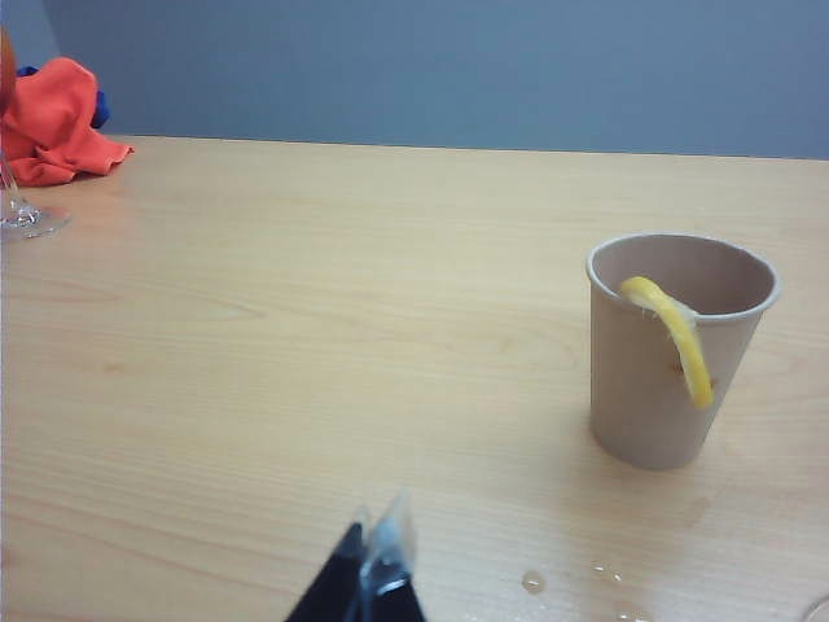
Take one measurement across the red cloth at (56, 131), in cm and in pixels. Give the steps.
Actual size ≈ 11.3 cm
Edges: (28, 77), (78, 172)
Size in the image = √((78 - 28)² + (172 - 77)²) = 107 px
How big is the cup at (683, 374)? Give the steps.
Actual size ≈ 10.7 cm
Edges: (683, 235), (683, 464)
Size in the image = 464 - 235 = 229 px
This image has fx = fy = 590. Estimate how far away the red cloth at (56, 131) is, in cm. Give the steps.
Distance from the camera = focal length · actual size / size in the image = 590 · 11.3 / 107 = 62.3 cm
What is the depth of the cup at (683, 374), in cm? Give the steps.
Distance from the camera = focal length · actual size / size in the image = 590 · 10.7 / 229 = 27.6 cm
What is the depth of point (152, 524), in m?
0.265
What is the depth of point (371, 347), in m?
0.371
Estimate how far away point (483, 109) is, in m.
1.576
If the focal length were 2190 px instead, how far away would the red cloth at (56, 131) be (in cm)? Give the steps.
Distance from the camera = focal length · actual size / size in the image = 2190 · 11.3 / 107 = 231.3 cm
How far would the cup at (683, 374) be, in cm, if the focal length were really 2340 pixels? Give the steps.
Distance from the camera = focal length · actual size / size in the image = 2340 · 10.7 / 229 = 109.3 cm
